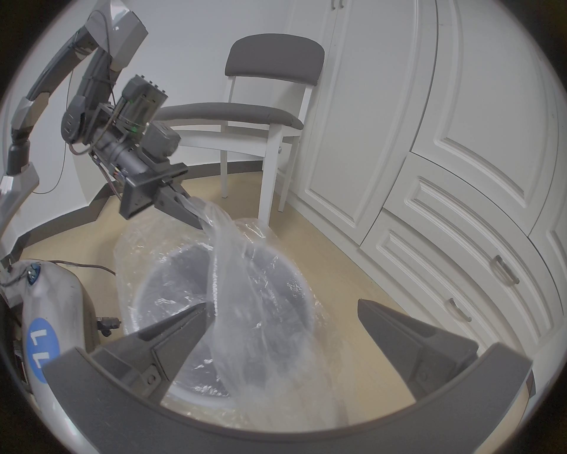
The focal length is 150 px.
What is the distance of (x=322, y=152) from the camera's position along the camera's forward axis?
57.6cm

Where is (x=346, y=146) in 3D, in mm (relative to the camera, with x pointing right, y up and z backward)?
(224, 284, -478)

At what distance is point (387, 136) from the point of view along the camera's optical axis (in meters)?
0.36

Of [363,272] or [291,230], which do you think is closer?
[363,272]

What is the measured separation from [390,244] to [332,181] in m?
0.32

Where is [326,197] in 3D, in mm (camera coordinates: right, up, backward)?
(182, 124, -622)

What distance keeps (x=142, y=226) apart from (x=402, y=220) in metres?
0.98

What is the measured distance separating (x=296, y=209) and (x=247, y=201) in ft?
0.89

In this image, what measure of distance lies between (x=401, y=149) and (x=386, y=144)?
0.05 m

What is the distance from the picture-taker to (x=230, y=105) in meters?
0.23

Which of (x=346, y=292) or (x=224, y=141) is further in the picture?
(x=346, y=292)

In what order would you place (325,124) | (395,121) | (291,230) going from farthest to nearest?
(291,230) → (325,124) → (395,121)

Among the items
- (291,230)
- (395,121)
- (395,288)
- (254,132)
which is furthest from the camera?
(291,230)

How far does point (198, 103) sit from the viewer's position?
23.4 cm

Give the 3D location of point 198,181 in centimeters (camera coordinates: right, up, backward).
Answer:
(-58.0, 31.0, -93.8)

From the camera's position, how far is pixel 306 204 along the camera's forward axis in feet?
2.45

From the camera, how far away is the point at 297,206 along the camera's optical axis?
31.81 inches

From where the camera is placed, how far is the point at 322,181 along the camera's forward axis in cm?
61.6

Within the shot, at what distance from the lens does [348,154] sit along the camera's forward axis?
48.4 cm

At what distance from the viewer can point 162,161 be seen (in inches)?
5.60

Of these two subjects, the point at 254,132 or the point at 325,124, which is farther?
the point at 325,124

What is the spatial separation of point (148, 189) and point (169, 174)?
34 mm

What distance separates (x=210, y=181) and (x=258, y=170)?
418 mm
